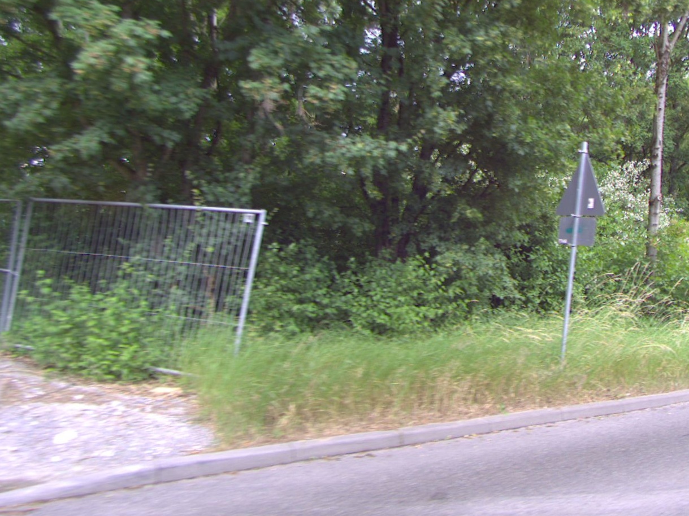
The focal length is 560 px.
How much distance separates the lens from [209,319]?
6.44 metres

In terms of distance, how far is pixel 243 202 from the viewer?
7.09m

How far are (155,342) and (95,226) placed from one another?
5.54m

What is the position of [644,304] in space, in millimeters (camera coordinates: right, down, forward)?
(6392, 939, 11179)

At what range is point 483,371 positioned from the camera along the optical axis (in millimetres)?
5778

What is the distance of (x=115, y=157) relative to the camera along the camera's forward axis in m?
7.24

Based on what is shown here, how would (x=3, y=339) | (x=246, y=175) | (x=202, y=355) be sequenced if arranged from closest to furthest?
(x=202, y=355) < (x=246, y=175) < (x=3, y=339)

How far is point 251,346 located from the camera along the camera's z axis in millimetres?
6022

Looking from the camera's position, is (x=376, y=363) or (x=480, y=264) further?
(x=480, y=264)

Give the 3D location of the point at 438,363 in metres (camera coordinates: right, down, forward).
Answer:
(1.00, 1.07, 5.77)

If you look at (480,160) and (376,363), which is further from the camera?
(480,160)

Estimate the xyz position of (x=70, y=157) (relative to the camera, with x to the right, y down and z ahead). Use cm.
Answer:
(-312, -111, 690)

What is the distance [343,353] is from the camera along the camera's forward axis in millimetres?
5641

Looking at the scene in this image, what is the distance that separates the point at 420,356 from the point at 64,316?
12.8 feet

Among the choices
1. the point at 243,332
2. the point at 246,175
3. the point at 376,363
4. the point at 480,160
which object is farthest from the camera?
the point at 480,160

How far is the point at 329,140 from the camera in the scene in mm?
6286

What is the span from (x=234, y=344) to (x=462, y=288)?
15.3 ft

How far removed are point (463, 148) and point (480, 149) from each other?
0.45 meters

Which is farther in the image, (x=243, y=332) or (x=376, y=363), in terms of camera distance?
(x=243, y=332)

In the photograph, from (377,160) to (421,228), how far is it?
2291 mm

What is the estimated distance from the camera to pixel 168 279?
291 inches

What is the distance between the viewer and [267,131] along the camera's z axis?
694cm

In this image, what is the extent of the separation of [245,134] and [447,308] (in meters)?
3.94
